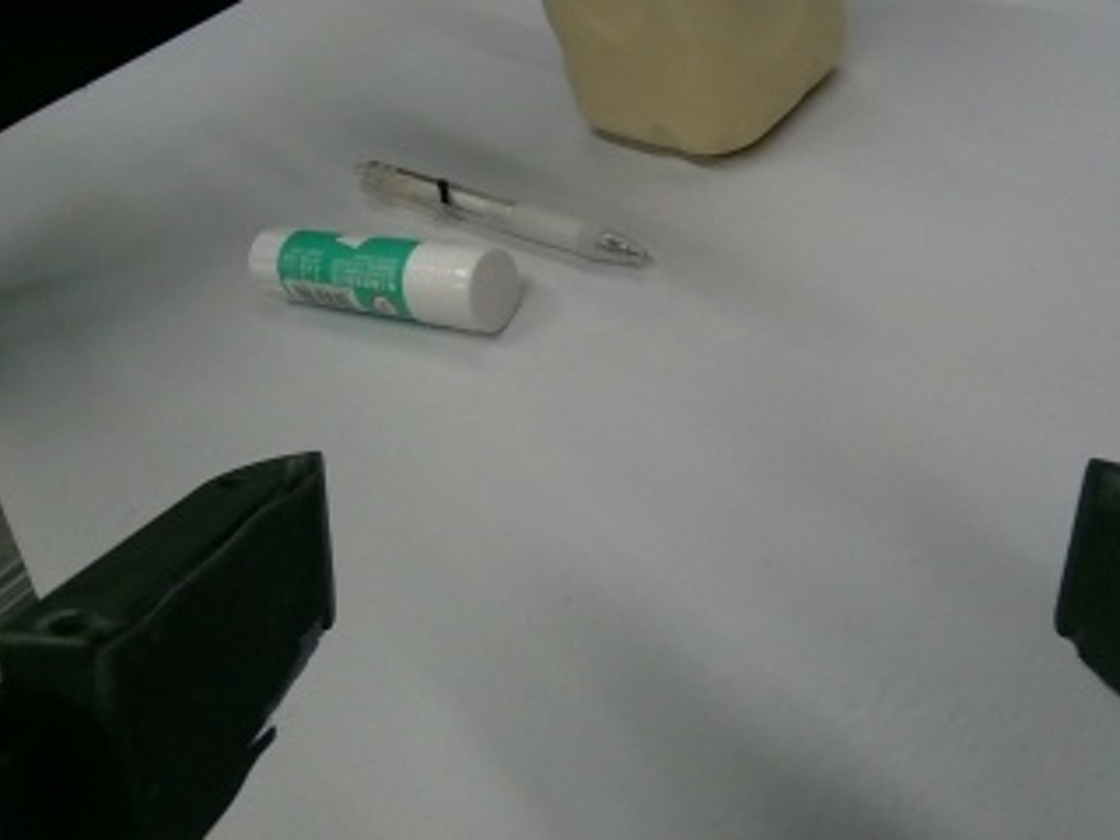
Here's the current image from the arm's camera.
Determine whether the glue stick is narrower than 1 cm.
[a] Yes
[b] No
b

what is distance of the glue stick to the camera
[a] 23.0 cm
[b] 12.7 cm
a

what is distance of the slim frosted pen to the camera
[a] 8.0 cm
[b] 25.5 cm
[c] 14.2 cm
b

